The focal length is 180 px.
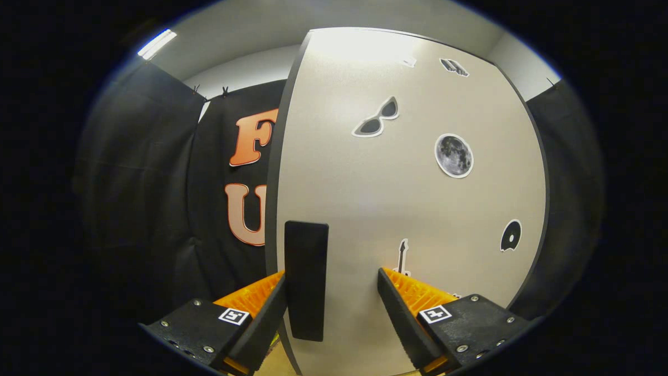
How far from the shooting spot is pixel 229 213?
0.809m

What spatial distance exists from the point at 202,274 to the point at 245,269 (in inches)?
11.31

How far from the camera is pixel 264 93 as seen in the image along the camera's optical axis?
0.879 meters

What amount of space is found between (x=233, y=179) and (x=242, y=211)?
0.641 ft

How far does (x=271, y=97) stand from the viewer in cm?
86.9

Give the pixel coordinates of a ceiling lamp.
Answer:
[157, 44]

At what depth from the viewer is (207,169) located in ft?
2.758

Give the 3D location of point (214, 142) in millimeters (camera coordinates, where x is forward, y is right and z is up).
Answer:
(862, -687, 310)

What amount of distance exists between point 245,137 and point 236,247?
2.145 feet

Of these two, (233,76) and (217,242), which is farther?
(233,76)

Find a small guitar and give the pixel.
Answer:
[402, 255]

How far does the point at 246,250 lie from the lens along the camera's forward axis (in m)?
0.782

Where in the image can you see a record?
(510,235)

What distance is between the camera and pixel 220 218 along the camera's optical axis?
2.652 feet

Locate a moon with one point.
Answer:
[453,155]

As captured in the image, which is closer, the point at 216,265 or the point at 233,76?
the point at 216,265

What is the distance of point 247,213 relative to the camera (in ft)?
2.619

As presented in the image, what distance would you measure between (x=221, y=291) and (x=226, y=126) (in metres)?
1.098

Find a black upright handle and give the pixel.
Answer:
(306, 281)

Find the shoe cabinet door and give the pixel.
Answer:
[421, 211]

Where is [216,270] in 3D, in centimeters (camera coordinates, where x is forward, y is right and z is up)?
(75.7, -65.3, -51.1)

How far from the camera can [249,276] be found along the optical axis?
2.519 ft
